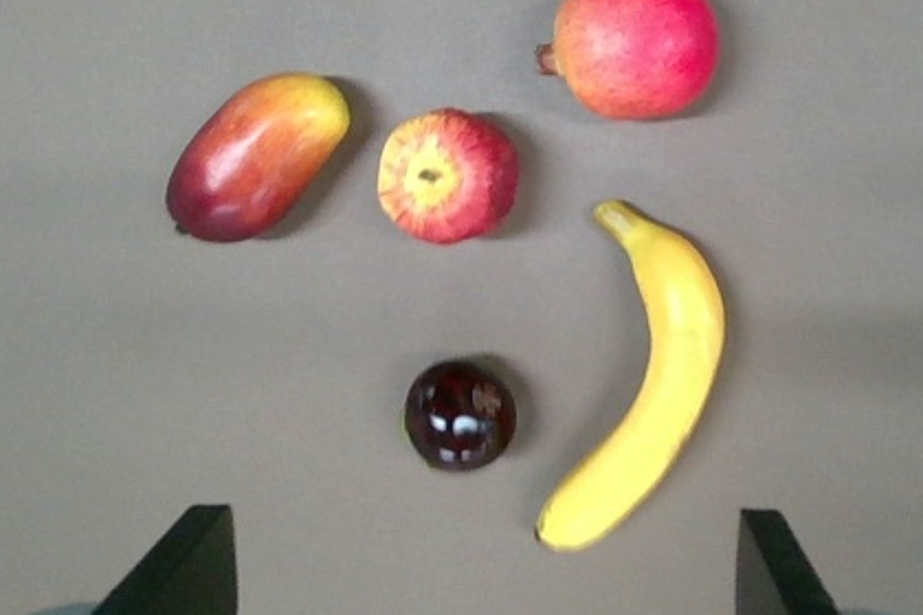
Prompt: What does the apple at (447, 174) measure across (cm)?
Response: 6.9 centimeters

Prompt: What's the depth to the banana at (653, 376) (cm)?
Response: 43.0 centimeters

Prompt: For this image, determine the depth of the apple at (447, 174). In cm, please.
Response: 41.0 centimeters

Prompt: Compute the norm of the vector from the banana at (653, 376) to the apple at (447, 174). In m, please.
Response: 0.145 meters

